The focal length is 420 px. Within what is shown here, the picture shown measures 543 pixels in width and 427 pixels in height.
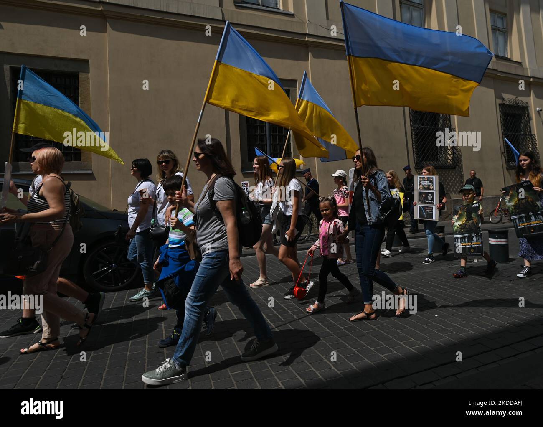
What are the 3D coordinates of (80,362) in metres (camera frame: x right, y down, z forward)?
(-1.67, 1.31, 3.71)

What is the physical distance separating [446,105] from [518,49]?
18987mm

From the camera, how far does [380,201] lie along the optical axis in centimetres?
457

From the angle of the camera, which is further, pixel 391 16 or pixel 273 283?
pixel 391 16

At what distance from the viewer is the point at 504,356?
3525 millimetres

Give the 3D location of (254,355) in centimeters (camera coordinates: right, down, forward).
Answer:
(-15, 120, 359)

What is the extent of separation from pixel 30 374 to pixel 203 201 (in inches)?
80.4

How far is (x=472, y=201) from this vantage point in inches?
265

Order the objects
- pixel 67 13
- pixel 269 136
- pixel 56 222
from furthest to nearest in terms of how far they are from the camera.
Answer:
pixel 269 136 → pixel 67 13 → pixel 56 222

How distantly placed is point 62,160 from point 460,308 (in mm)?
4589

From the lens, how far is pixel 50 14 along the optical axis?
10.6 m

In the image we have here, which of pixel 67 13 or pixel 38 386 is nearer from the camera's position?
pixel 38 386

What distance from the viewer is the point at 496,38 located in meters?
19.3

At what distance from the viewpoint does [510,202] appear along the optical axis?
259 inches

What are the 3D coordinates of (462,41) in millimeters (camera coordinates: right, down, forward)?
(2120, -1911, 4707)

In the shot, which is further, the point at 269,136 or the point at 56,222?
the point at 269,136

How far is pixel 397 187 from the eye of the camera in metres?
8.37

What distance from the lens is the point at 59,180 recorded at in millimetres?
3840

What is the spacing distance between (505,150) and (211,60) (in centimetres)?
1391

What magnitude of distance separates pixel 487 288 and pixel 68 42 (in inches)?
428

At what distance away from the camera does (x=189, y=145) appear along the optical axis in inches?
480

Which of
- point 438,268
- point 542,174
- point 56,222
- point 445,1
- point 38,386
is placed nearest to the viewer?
point 38,386

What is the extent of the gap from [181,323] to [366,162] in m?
2.60
